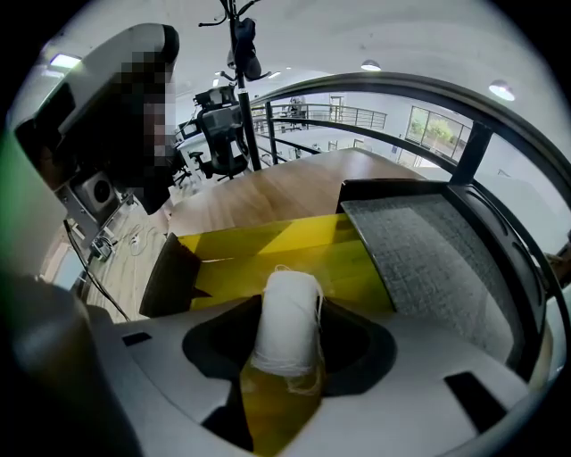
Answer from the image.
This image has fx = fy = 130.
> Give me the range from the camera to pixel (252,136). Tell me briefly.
Roughly 26.8 inches from the viewpoint.
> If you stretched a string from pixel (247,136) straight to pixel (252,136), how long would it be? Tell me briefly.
Estimated: 1.0 inches.
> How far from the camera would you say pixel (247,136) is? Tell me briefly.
Looks like 26.6 inches.
